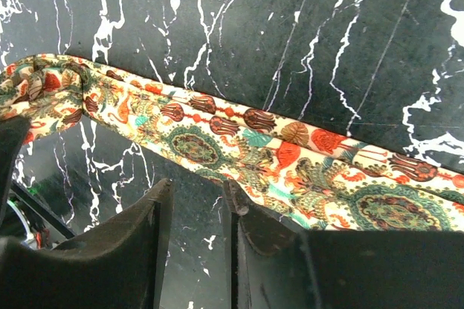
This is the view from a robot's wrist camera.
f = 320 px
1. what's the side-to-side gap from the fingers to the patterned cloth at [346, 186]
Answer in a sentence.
The lateral offset of the patterned cloth at [346, 186] from the gripper fingertips is 7.1 cm right.
